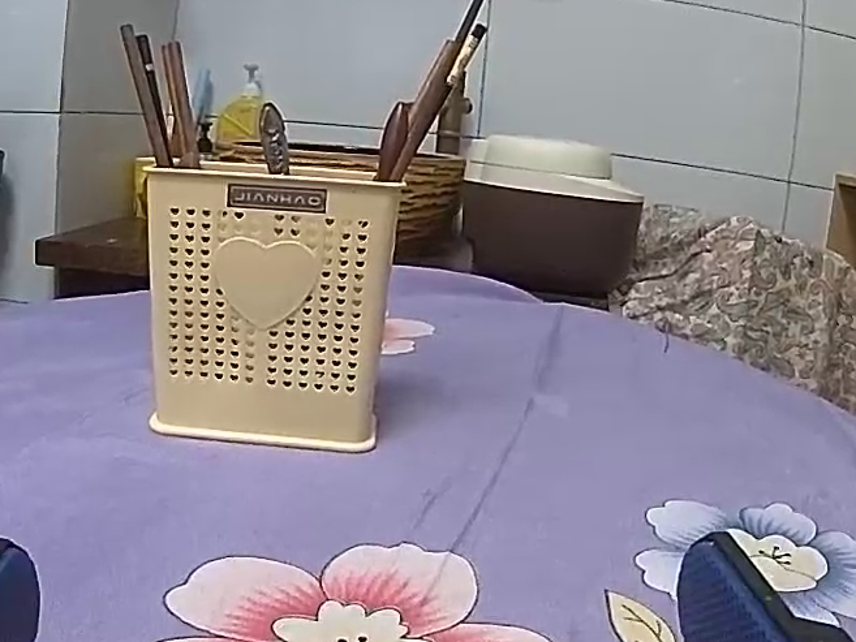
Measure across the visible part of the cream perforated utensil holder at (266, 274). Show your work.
Physical size ~ 13.0 cm
Opposite edges: (152, 294), (384, 315)
Size in pixels = sqrt((384 - 152)**2 + (315 - 294)**2) = 233 px
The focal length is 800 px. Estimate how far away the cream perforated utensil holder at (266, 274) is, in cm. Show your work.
Depth = focal length * physical size / size in pixels = 800 * 13.0 / 233 = 44.6 cm
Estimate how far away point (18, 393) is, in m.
0.49
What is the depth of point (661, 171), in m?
1.36
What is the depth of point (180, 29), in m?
1.45
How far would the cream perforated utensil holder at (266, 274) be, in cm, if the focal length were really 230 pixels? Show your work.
Depth = focal length * physical size / size in pixels = 230 * 13.0 / 233 = 12.8 cm
